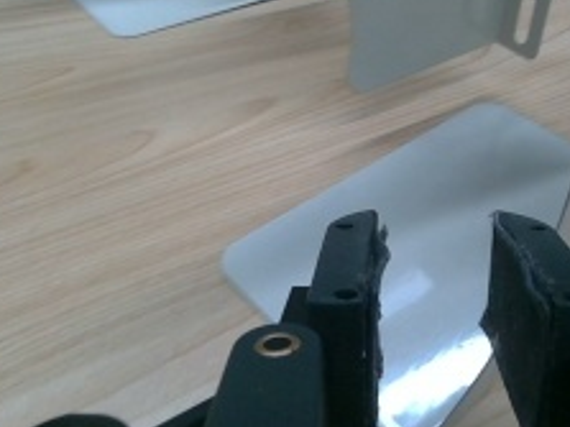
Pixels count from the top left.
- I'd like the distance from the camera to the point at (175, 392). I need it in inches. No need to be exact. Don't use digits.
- six inches
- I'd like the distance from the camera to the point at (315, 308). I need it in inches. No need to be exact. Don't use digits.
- three inches
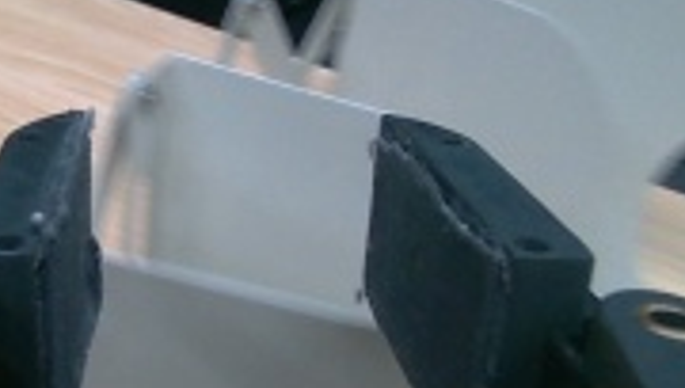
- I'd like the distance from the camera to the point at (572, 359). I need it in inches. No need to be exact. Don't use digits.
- three inches
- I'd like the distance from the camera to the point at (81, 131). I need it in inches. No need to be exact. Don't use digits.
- four inches
